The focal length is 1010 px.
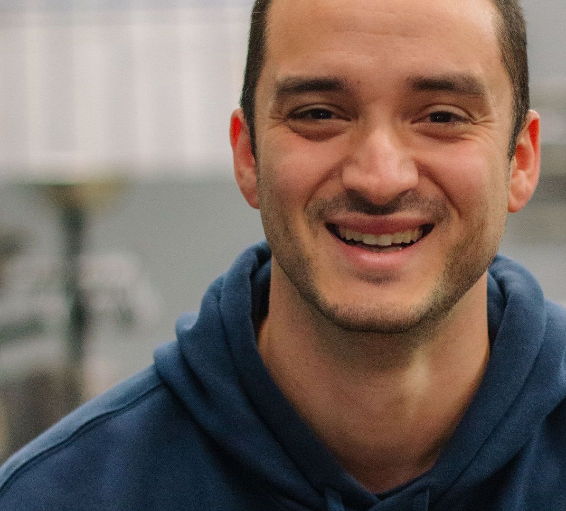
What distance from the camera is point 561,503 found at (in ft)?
3.45

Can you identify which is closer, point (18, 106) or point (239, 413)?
point (239, 413)

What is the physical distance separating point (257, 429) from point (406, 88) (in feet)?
1.27

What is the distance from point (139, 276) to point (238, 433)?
426 cm

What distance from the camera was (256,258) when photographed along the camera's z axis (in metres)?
1.21

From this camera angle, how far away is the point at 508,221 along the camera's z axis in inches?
212

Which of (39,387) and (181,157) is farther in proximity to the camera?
(181,157)

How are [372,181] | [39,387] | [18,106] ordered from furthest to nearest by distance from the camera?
[18,106] → [39,387] → [372,181]

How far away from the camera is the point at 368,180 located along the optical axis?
3.15ft

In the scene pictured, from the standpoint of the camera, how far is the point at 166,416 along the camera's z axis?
1.09m

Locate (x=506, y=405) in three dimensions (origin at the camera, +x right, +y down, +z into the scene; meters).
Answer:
(0.24, 0.16, 1.07)

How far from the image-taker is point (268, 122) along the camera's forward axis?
40.8 inches

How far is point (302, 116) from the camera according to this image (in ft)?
3.32

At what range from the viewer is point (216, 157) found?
17.3 feet

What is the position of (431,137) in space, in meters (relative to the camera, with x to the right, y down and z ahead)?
(0.15, -0.12, 1.00)

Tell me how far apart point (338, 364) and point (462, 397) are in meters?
0.15

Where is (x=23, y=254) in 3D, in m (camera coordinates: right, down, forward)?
(-1.30, -0.01, 5.08)

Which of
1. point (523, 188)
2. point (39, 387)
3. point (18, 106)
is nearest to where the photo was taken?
point (523, 188)

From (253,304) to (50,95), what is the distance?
4.30 meters

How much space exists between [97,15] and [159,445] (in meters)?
4.42

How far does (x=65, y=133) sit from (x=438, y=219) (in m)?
4.46

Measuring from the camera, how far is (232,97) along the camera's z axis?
17.2 ft

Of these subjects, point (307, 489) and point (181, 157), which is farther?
point (181, 157)
